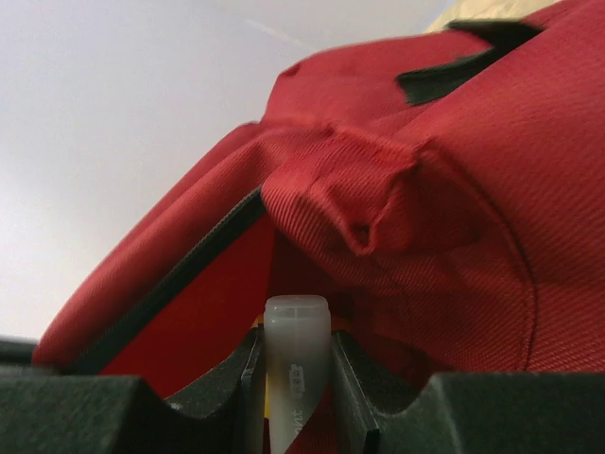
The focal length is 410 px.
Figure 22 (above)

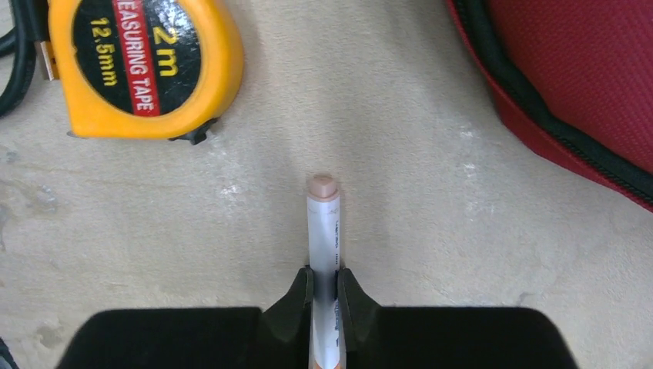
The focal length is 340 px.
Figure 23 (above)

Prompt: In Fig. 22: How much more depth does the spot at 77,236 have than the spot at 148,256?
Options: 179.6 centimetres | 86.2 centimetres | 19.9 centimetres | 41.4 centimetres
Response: 41.4 centimetres

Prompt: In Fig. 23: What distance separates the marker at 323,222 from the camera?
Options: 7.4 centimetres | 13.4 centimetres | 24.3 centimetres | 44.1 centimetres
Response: 13.4 centimetres

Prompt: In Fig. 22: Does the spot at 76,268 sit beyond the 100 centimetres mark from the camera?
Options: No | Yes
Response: No

